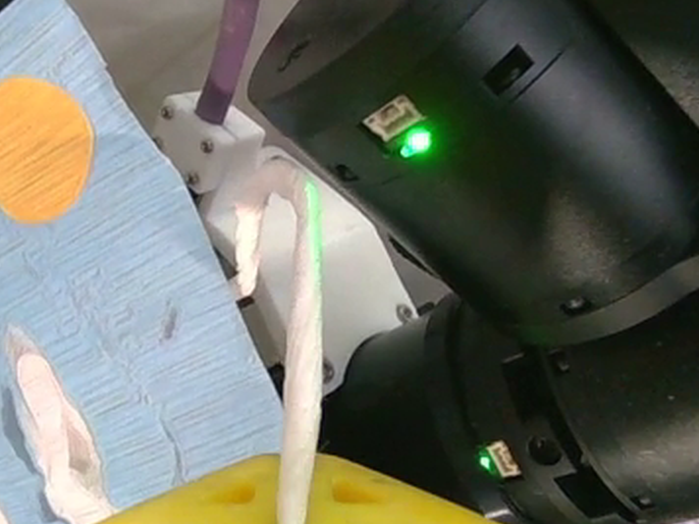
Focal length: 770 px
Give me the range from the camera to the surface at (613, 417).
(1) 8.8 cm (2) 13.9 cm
(2)
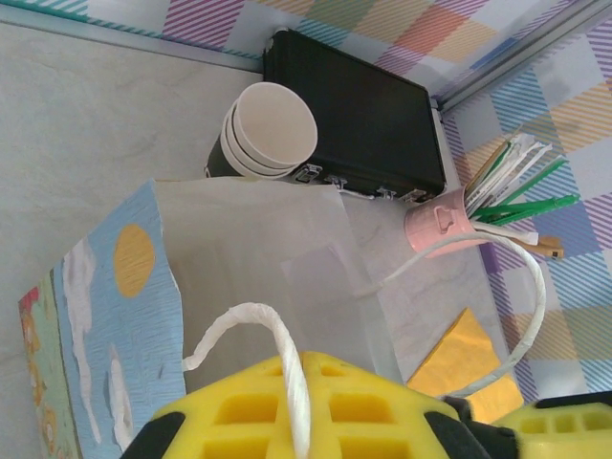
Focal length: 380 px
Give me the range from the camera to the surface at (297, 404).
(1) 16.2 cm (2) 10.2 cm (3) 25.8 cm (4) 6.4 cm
(4)
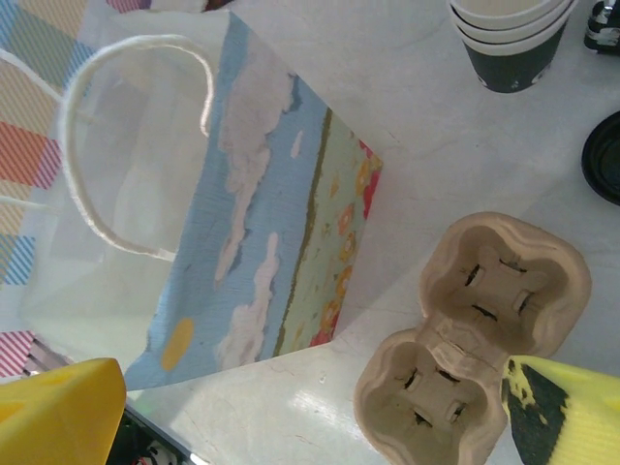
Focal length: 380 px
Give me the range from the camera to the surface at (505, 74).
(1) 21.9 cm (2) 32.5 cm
(2)
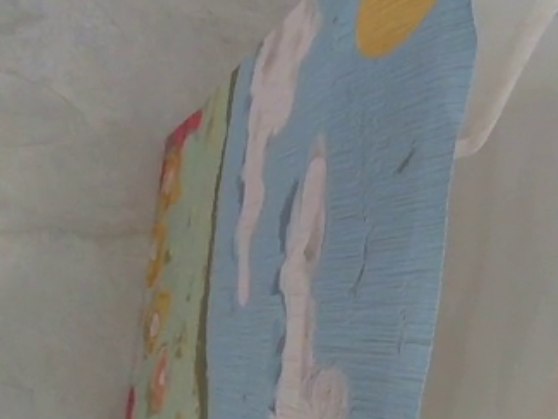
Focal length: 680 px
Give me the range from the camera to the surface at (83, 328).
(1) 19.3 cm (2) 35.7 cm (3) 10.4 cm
(2)
